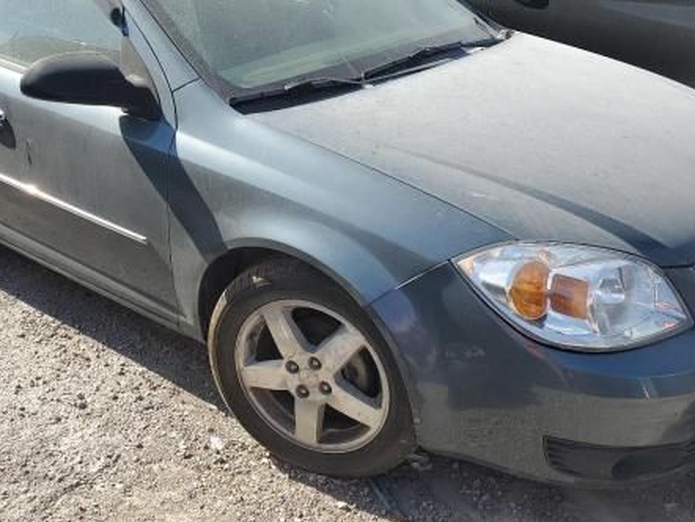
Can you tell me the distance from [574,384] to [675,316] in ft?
1.00

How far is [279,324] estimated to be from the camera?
2.60 metres

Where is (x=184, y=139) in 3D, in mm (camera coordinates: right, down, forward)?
(-484, -362, 2643)

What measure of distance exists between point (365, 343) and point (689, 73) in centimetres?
287

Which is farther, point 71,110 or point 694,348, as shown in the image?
point 71,110

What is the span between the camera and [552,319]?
7.26 ft

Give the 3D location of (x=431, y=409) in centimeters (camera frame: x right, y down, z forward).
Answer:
(22, 39, 235)

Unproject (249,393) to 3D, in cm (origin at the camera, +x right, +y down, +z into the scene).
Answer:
(-30, 41, 274)

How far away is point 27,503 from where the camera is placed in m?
2.65

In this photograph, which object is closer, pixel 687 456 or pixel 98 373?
pixel 687 456

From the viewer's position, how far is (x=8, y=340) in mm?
3461

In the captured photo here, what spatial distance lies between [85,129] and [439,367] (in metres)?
1.41

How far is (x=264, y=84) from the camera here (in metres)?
2.72

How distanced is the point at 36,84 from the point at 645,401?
186cm

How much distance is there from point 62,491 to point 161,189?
97 cm

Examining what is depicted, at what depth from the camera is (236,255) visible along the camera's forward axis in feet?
8.73

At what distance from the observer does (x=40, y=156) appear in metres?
3.05

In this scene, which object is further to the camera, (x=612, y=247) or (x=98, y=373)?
(x=98, y=373)

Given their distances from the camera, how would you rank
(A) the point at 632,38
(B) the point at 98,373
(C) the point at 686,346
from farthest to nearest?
1. (A) the point at 632,38
2. (B) the point at 98,373
3. (C) the point at 686,346

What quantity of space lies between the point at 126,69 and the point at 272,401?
113 centimetres

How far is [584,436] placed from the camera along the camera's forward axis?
2.25m

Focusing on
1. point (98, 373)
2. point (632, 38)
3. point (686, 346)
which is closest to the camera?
point (686, 346)

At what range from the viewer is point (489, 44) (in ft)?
11.1
